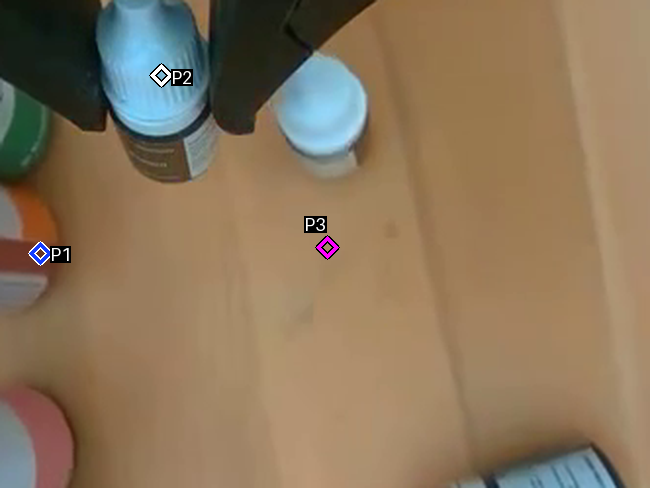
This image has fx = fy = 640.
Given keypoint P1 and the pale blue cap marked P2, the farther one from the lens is keypoint P1.
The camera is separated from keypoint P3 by one hundred sixty-one millimetres.
